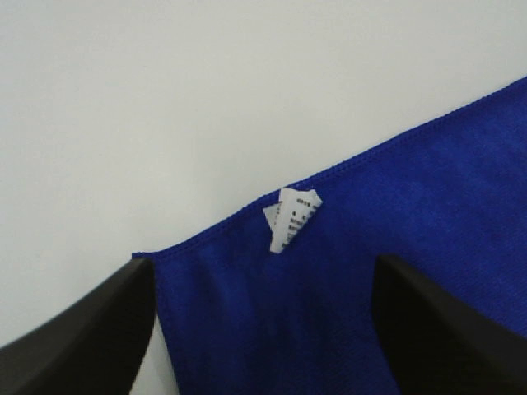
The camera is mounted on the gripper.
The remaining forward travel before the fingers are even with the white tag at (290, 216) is 5 centimeters.
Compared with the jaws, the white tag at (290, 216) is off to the right.
